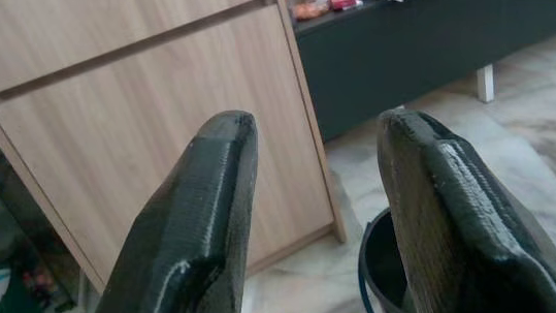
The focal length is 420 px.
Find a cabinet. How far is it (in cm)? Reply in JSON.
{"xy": [152, 83], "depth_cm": 84.0}
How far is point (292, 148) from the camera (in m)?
1.01
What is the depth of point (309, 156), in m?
1.04
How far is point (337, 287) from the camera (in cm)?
105.9
